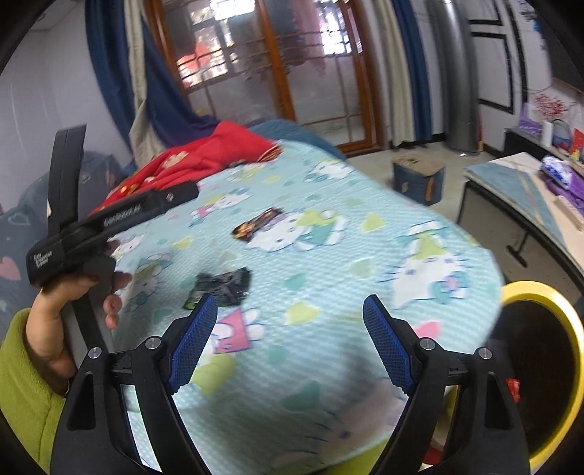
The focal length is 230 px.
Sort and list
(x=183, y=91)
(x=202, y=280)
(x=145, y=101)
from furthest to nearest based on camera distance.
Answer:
1. (x=183, y=91)
2. (x=145, y=101)
3. (x=202, y=280)

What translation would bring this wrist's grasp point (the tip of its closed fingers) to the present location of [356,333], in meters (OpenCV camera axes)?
(0.051, 0.036, 0.030)

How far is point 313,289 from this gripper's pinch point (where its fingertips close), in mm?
89

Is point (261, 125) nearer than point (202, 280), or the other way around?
point (202, 280)

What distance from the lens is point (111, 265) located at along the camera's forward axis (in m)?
0.150

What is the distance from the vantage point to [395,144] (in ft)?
5.783

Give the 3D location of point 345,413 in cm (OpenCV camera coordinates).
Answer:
(3.9, 12.2, 11.9)

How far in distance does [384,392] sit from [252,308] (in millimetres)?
143

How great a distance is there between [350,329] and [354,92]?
216.4 centimetres

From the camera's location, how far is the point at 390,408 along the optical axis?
11.5cm

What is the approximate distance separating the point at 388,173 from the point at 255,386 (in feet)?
5.596

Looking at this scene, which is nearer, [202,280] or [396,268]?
[396,268]

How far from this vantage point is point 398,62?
125.6cm

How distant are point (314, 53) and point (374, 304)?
2.090m

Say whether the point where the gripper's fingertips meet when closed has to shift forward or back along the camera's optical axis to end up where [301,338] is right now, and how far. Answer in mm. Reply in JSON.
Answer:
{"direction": "forward", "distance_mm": 42}

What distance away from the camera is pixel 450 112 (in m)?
1.477

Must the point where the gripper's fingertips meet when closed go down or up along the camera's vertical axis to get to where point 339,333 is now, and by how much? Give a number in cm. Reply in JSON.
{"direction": "down", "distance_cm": 3.9}

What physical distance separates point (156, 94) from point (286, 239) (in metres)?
1.560

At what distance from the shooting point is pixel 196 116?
132.0 cm

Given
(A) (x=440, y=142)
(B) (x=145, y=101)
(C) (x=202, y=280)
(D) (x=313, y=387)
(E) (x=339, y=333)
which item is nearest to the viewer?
(D) (x=313, y=387)

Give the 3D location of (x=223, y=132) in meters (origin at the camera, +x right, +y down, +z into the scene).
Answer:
(-0.178, -0.286, 0.530)

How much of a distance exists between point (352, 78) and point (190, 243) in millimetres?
2083

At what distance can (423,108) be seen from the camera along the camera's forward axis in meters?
1.495

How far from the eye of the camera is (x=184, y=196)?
0.172m

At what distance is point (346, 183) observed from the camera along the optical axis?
36.1 centimetres

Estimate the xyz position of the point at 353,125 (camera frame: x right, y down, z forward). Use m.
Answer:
(0.612, -1.095, 1.898)

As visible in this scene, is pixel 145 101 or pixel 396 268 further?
pixel 145 101
